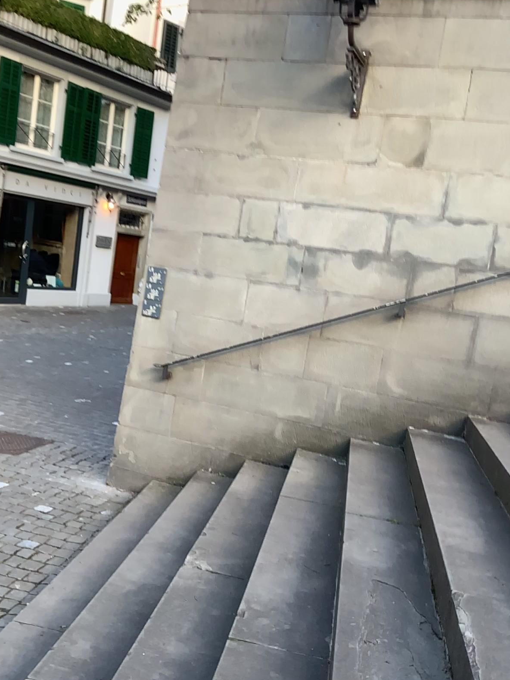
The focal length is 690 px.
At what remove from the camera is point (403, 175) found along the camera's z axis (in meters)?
4.26

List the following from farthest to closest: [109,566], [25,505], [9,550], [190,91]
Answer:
1. [190,91]
2. [25,505]
3. [9,550]
4. [109,566]

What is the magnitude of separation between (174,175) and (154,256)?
578mm

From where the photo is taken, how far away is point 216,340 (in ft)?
15.4

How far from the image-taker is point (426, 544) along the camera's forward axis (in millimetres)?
2706

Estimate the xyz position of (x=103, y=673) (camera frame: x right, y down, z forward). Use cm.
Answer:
(-52, 115, 241)

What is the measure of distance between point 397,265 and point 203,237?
1330 mm

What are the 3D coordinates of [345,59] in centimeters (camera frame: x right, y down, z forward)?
(57, -177, 432)

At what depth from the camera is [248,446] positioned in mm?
4662

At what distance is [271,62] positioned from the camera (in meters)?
4.51

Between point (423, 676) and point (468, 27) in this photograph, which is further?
point (468, 27)

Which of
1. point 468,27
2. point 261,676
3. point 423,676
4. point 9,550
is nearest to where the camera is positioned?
point 423,676

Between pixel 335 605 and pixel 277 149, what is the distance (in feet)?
10.1

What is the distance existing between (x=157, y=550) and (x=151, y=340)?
183 cm

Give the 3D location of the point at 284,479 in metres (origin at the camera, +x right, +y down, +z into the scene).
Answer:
(0.17, 0.81, 4.05)

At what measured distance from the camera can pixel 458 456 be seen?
144 inches

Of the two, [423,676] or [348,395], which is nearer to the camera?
[423,676]

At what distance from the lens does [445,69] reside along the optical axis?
163 inches

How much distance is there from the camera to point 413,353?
4.29 meters

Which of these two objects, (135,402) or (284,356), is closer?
(284,356)

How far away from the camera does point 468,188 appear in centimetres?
414

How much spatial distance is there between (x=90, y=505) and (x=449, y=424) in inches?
91.9

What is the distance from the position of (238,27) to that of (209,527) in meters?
3.22
